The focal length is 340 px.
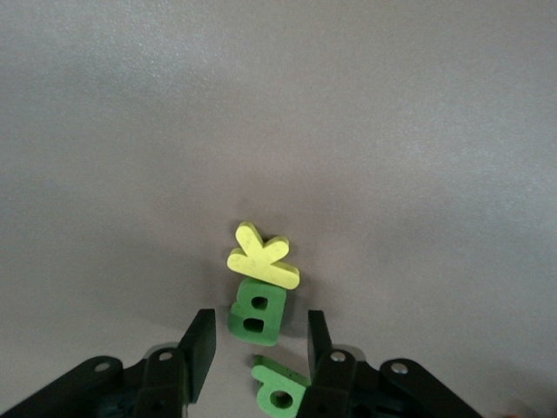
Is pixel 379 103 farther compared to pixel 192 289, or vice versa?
pixel 192 289

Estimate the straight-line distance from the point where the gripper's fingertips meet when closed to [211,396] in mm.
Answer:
46

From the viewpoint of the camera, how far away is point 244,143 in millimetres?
144

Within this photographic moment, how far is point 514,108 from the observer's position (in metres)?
0.14

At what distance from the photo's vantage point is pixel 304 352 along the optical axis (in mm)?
168

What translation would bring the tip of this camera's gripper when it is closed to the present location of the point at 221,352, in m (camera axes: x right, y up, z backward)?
(-0.020, -0.008, -0.006)

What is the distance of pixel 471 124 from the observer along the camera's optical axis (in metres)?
0.14

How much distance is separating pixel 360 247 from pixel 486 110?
77 mm

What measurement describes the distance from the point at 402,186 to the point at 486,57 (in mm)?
59

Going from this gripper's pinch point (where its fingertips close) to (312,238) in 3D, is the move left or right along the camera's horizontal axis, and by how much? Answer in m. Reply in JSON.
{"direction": "right", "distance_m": 0.025}

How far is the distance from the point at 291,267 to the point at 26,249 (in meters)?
0.13

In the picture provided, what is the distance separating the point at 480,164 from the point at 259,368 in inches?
5.39

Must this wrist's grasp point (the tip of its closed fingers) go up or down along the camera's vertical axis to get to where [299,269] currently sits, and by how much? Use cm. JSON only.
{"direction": "up", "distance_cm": 3.6}

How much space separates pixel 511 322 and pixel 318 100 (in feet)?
0.45

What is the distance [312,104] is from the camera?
0.14 metres

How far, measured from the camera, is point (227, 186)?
0.490 ft

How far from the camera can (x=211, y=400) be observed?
0.582 ft

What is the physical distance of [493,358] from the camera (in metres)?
0.16

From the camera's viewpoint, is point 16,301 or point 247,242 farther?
point 16,301

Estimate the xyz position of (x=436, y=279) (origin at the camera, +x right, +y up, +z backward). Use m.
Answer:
(0.072, -0.031, -0.155)

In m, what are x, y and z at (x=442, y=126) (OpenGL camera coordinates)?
(0.067, 0.036, -0.139)

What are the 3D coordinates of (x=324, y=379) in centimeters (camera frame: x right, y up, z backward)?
(1.3, -5.0, -10.0)

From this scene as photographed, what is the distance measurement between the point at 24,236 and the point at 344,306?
156 millimetres

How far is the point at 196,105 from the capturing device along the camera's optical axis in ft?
0.46

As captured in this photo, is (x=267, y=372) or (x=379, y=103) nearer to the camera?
(x=379, y=103)
